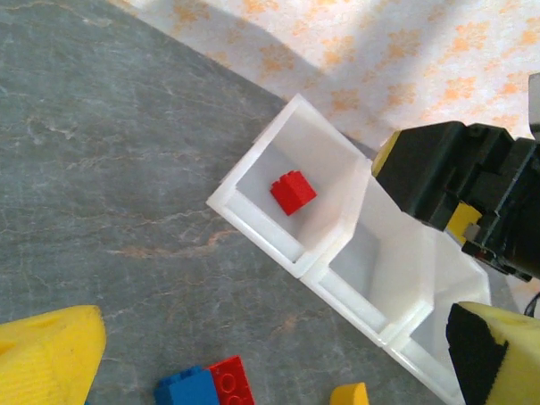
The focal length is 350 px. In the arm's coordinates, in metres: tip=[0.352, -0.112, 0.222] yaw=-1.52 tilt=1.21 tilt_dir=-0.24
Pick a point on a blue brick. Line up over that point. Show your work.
Blue brick: at (188, 387)
Where the gripper would land: (84, 403)
Offset right in the picture ≈ 0.058 m
Offset up in the picture ≈ 0.010 m
Picture right, in the arm's axes = (cos(yaw), sin(yaw)) = (cos(-1.52), sin(-1.52)) = (0.051, -0.999)
Picture up, in the arm's axes = (-sin(yaw), cos(yaw)) = (0.999, 0.051)
Move = offset right × picture right + offset up × picture up = 0.058 × (0.051, -0.999) + 0.010 × (0.999, 0.051) = (0.013, -0.057) m
Target = tip + move = (0.352, -0.112) + (0.013, -0.057) = (0.365, -0.169) m
Length of the move = √(0.013² + (-0.057)²) = 0.058 m
Lined up already (within 0.02 m)? 0.058 ≥ 0.02, so no
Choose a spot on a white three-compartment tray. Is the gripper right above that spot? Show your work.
White three-compartment tray: at (389, 271)
Where the gripper would land: (84, 403)
Offset right in the picture ≈ 0.306 m
Offset up in the picture ≈ 0.163 m
Picture right, in the arm's axes = (cos(yaw), sin(yaw)) = (cos(-1.52), sin(-1.52)) = (0.051, -0.999)
Picture up, in the arm's axes = (-sin(yaw), cos(yaw)) = (0.999, 0.051)
Move = offset right × picture right + offset up × picture up = 0.306 × (0.051, -0.999) + 0.163 × (0.999, 0.051) = (0.178, -0.297) m
Target = tip + move = (0.352, -0.112) + (0.178, -0.297) = (0.530, -0.409) m
Length of the move = √(0.178² + (-0.297)²) = 0.346 m
Lined up (within 0.02 m)? 0.346 ≥ 0.02, so no
